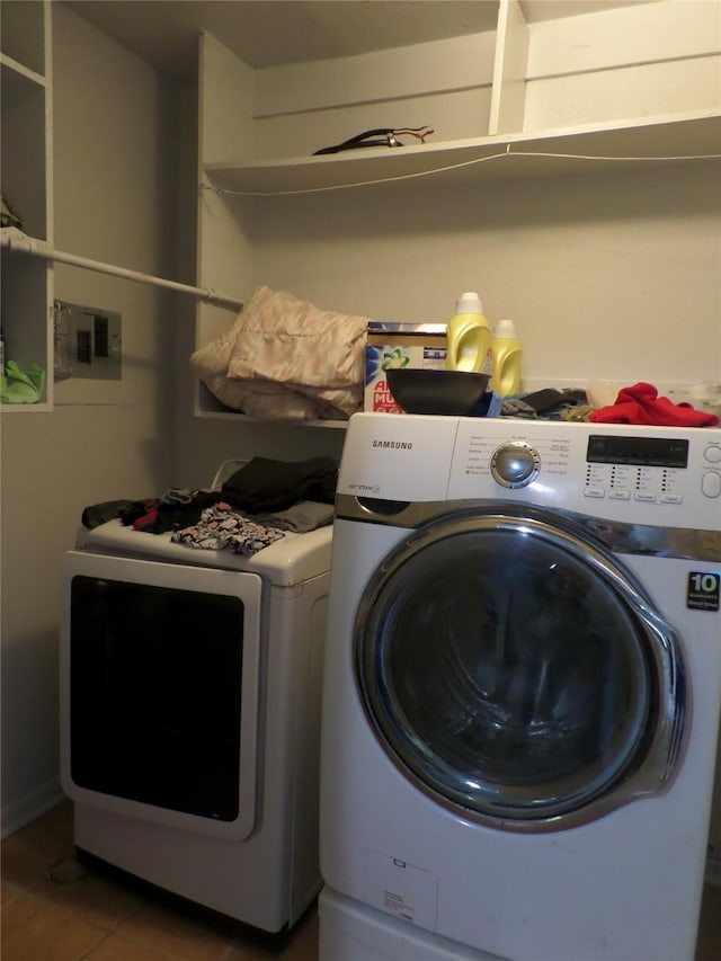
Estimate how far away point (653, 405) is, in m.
1.201
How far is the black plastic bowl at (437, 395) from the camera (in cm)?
126.7
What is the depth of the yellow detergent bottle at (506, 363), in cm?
173.4
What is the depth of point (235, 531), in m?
1.425
